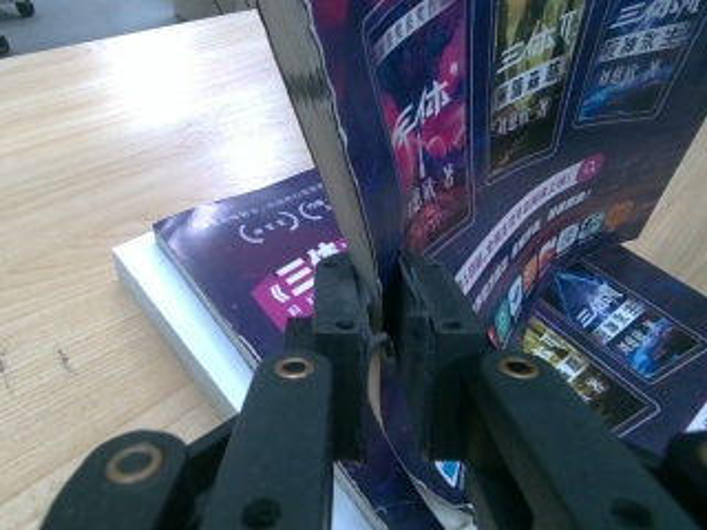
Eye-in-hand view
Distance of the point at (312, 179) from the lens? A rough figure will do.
9 in.
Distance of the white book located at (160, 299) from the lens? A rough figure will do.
8 in.
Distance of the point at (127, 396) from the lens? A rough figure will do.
7 in.
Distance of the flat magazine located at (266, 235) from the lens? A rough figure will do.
8 in.
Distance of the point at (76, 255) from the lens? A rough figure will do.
9 in.
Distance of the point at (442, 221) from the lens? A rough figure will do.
5 in.
